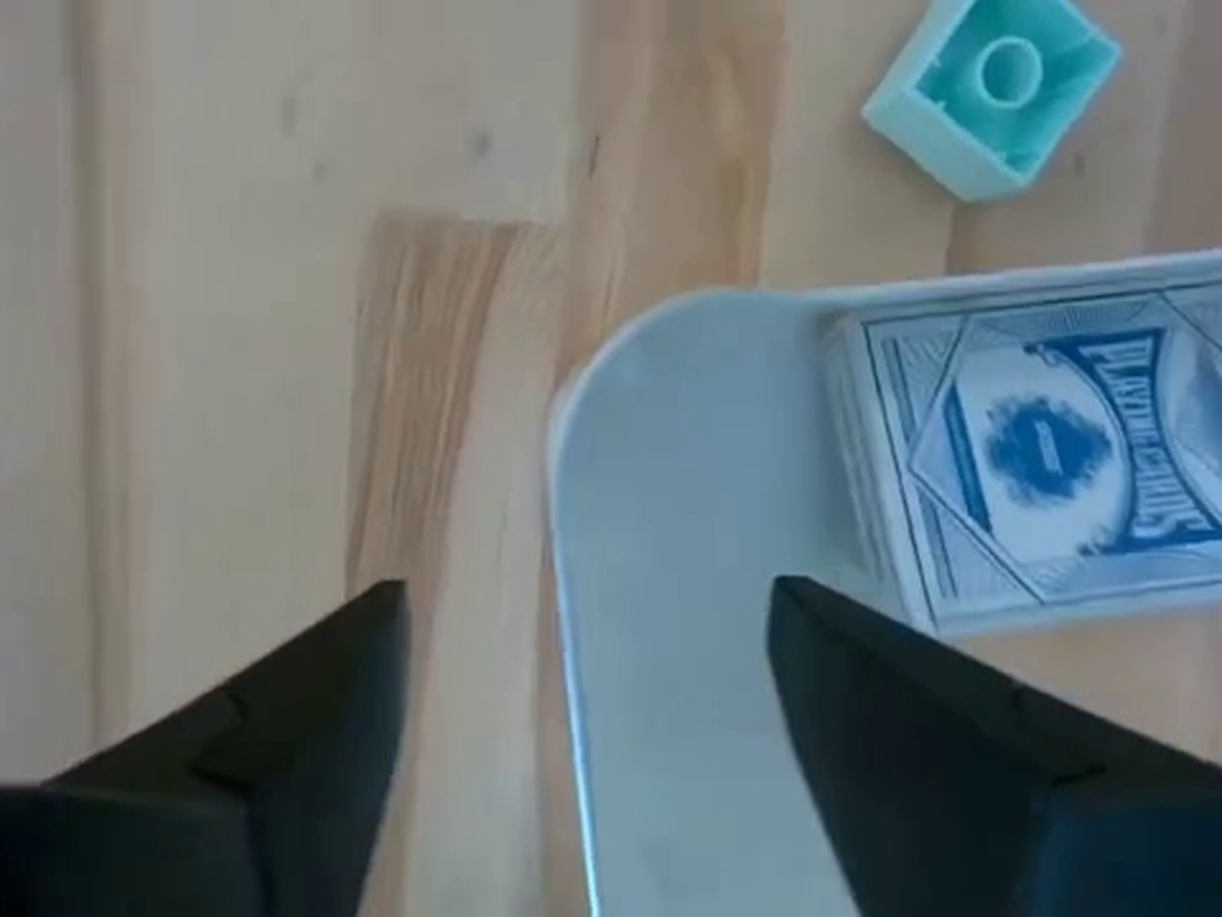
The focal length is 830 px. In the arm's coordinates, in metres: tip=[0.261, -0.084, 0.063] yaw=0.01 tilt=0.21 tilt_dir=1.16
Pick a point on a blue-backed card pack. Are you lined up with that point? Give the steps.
Blue-backed card pack: at (1047, 459)
Where the gripper would land: (538, 497)
Error right in the picture ≈ 0.096 m
Error up in the picture ≈ 0.011 m
Picture right, in the arm's axes = (cos(yaw), sin(yaw)) = (cos(0.01), sin(0.01)) = (1.000, 0.010)
Picture up, in the arm's axes = (-sin(yaw), cos(yaw)) = (-0.010, 1.000)
Move = error right × picture right + error up × picture up = 0.096 × (1.000, 0.010) + 0.011 × (-0.010, 1.000) = (0.096, 0.012) m
New position = tip + move = (0.261, -0.084) + (0.096, 0.012) = (0.357, -0.072) m
Length of the move = √(0.096² + 0.012²) = 0.097 m
Lined up (within 0.02 m)? 0.097 ≥ 0.02, so no
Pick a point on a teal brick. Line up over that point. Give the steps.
Teal brick: at (991, 92)
Where the gripper would land: (538, 497)
Error right in the picture ≈ 0.088 m
Error up in the picture ≈ 0.083 m
Picture right, in the arm's axes = (cos(yaw), sin(yaw)) = (cos(0.01), sin(0.01)) = (1.000, 0.010)
Picture up, in the arm's axes = (-sin(yaw), cos(yaw)) = (-0.010, 1.000)
Move = error right × picture right + error up × picture up = 0.088 × (1.000, 0.010) + 0.083 × (-0.010, 1.000) = (0.087, 0.084) m
New position = tip + move = (0.261, -0.084) + (0.087, 0.084) = (0.348, 0.000) m
Length of the move = √(0.087² + 0.084²) = 0.121 m
Lined up already (within 0.02 m)? 0.121 ≥ 0.02, so no
